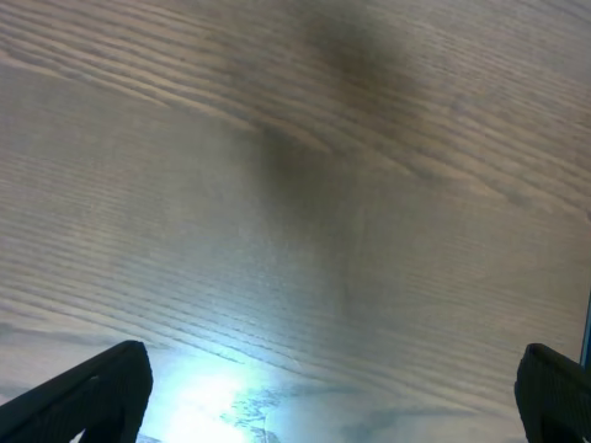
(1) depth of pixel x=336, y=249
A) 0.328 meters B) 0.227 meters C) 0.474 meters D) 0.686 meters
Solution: A) 0.328 meters
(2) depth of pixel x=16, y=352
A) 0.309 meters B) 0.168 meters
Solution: A) 0.309 meters
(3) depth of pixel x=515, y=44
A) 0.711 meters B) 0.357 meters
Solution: B) 0.357 meters
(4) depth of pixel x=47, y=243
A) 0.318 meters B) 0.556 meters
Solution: A) 0.318 meters
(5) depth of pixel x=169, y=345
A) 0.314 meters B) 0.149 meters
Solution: A) 0.314 meters
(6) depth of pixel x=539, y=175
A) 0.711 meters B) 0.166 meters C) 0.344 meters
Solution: C) 0.344 meters
